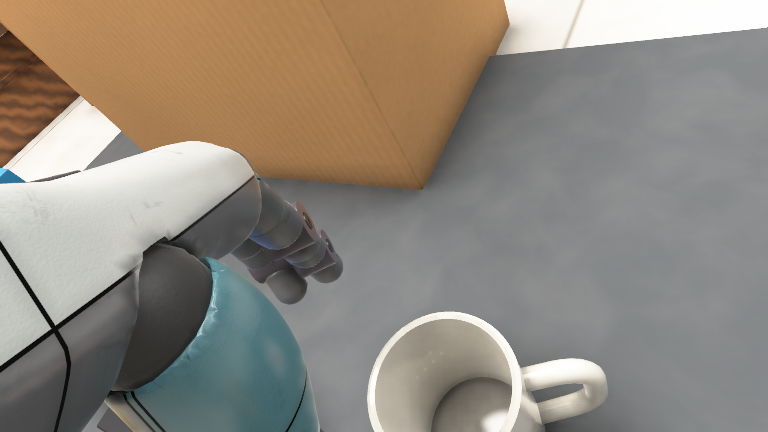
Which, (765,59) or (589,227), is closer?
(589,227)

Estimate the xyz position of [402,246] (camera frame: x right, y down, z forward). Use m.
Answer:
(0.016, 0.027, 0.399)

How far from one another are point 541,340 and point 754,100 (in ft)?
0.821

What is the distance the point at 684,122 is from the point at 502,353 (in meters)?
0.264

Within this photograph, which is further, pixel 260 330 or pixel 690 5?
pixel 690 5

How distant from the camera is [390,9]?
0.361m

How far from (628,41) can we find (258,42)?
36.3 cm

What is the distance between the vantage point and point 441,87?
0.441 meters

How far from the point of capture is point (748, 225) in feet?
0.950

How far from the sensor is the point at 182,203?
10.4cm

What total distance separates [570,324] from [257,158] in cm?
38.3

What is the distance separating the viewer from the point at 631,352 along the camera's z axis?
0.272 m

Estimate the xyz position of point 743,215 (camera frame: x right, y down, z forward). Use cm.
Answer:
(23.4, 0.0, 29.5)

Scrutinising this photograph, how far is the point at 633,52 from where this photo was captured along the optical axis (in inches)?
16.92

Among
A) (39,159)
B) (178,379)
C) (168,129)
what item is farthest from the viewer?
(39,159)

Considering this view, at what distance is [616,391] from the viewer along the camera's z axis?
0.263 metres

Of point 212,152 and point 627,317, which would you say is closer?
point 212,152

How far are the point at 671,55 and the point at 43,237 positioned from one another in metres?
0.482

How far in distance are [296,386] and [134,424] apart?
0.033 metres

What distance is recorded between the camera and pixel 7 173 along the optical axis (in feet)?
1.861

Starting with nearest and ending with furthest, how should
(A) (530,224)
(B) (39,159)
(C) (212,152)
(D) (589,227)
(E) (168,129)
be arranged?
(C) (212,152), (D) (589,227), (A) (530,224), (E) (168,129), (B) (39,159)

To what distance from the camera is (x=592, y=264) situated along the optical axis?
31.6 centimetres

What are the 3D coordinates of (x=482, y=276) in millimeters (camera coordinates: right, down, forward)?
(76, 46, 347)
